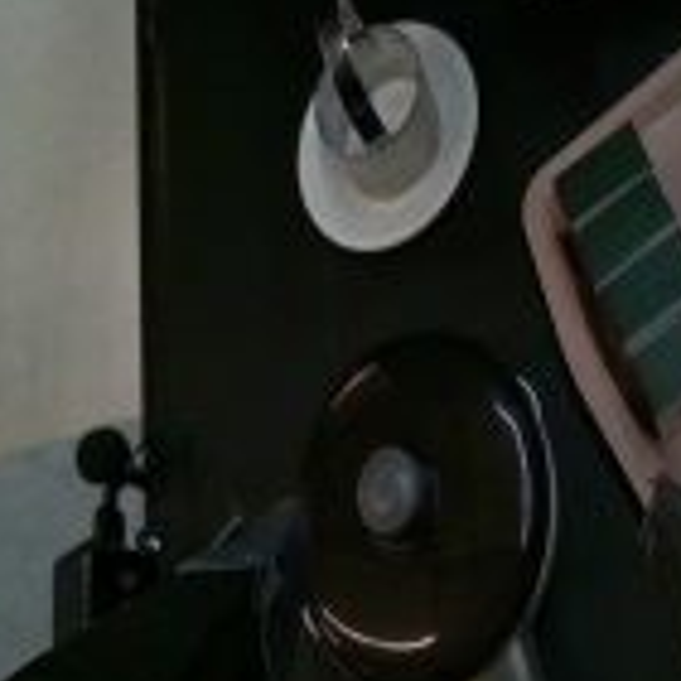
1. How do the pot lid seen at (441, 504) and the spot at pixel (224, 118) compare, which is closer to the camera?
Going with the pot lid seen at (441, 504).
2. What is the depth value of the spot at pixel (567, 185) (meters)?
Roughly 0.331 meters from the viewpoint.
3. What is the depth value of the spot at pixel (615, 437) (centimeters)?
Close to 31.5 centimeters.
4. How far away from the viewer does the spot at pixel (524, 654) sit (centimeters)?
It's about 28.5 centimeters away.
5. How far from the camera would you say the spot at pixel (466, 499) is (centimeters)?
Roughly 29.9 centimeters from the viewpoint.
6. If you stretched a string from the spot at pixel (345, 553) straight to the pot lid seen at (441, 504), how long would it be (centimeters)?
That's roughly 4.5 centimeters.
